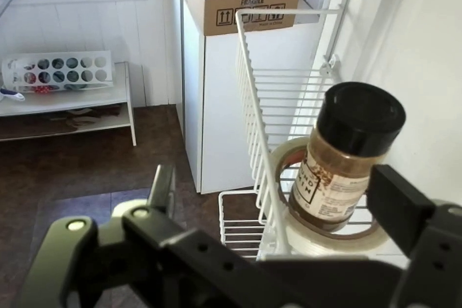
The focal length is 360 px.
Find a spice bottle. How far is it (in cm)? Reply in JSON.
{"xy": [361, 118], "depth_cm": 18.7}
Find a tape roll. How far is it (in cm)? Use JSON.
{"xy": [313, 242], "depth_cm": 22.6}
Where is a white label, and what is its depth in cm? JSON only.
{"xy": [326, 193], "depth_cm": 21.8}
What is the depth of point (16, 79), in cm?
144.0
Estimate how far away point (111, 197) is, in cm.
149.4
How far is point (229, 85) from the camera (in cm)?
114.0
